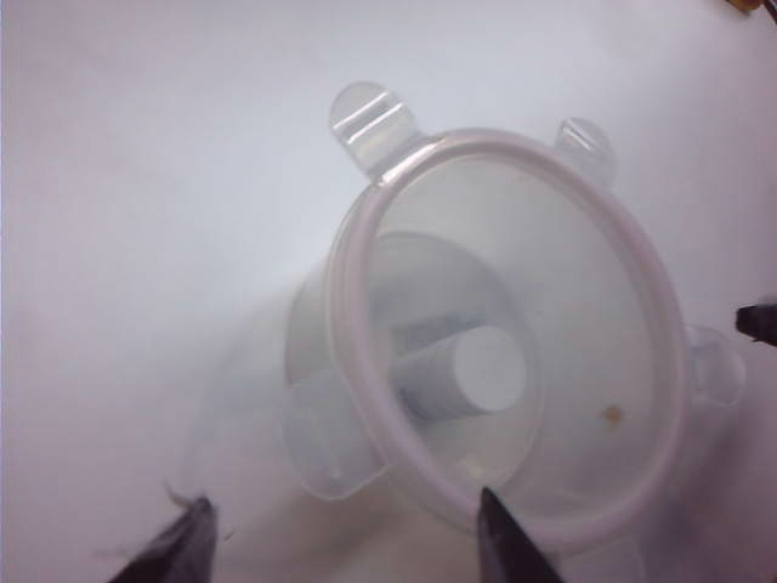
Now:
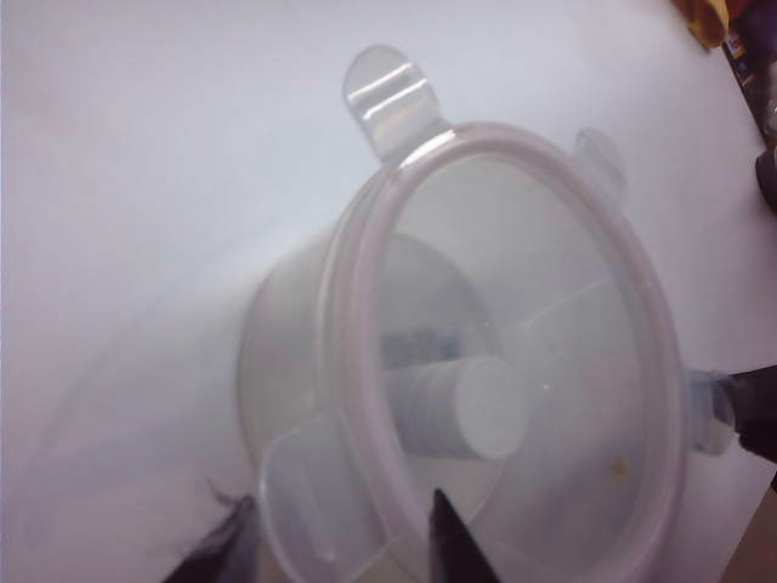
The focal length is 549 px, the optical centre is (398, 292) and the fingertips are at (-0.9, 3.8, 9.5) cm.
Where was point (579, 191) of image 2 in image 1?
[564, 176]
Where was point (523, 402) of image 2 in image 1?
[520, 364]
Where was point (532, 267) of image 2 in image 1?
[540, 250]
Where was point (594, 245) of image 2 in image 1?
[589, 223]
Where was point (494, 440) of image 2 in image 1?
[495, 396]
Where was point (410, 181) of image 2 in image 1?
[391, 190]
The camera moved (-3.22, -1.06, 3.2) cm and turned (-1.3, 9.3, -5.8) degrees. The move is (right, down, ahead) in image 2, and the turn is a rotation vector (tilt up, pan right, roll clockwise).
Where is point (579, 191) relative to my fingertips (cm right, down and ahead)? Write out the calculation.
In image 1: (564, 176)
Lens distortion: small
With the camera's turn undone = (564, 176) rotated by (1.3, -9.3, 5.8) degrees = (482, 180)
Disparity in x = 482 - 579 = -97 px
Pixels from centre = 482 - 398 = 84 px
Depth = (focal length * move right - pixels from centre * move ahead) / disparity = (549 * (-3.22) - 84 * 3.2) / (-97) = (-1767.78 - 268.8) / (-97) = -2036.58 / (-97) = 21.0 cm
Right of the camera = (x - centre x) * depth / focal length = (579 - 398) * 21.0 / 549 = 6.9 cm
Down from the camera = (y - centre y) * depth / focal length = (191 - 292) * 21.0 / 549 = -3.9 cm
Offset = (right, down, depth) - fingertips = (6.9, -3.9, 21.0) - (-0.9, 3.8, 9.5) = (7.8, -7.7, 11.5) cm
Between the fingers? no
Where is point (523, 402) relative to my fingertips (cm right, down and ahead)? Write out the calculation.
In image 1: (520, 364)
Lens distortion: small
With the camera's turn undone = (520, 364) rotated by (1.3, -9.3, 5.8) degrees = (422, 357)
Disparity in x = 422 - 523 = -101 px
Pixels from centre = 422 - 398 = 24 px
Depth = (focal length * move right - pixels from centre * move ahead) / disparity = (549 * (-3.22) - 24 * 3.2) / (-101) = (-1767.78 - 76.8) / (-101) = -1844.58 / (-101) = 18.3 cm
Right of the camera = (x - centre x) * depth / focal length = (523 - 398) * 18.3 / 549 = 4.2 cm
Down from the camera = (y - centre y) * depth / focal length = (402 - 292) * 18.3 / 549 = 3.7 cm
Offset = (right, down, depth) - fingertips = (4.2, 3.7, 18.3) - (-0.9, 3.8, 9.5) = (5.1, -0.1, 8.8) cm
Between the fingers? no
